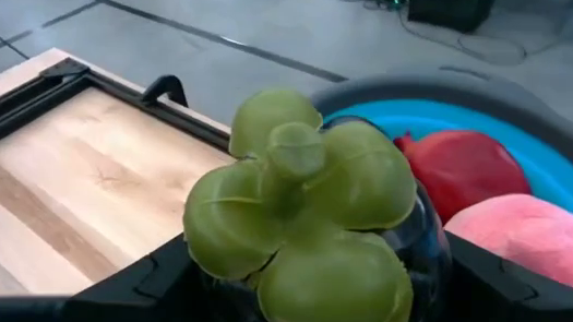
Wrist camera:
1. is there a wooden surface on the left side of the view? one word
Yes
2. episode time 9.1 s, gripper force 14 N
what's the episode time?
9.1 s
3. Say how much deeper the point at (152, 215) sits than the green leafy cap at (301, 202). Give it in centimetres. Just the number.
37
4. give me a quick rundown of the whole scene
A dark object with a green lobed cap fills the middle of the view, close to the camera between the black gripper fingers. To the right is a blue container with a red item and a pink item, and to the left is a light wooden panel with a black frame. The floor behind is grey with dark lines.
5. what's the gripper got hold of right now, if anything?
It appears to be holding a dark, shiny object with a green lobed top.
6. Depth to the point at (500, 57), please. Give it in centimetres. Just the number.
228
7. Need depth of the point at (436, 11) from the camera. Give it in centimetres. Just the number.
258
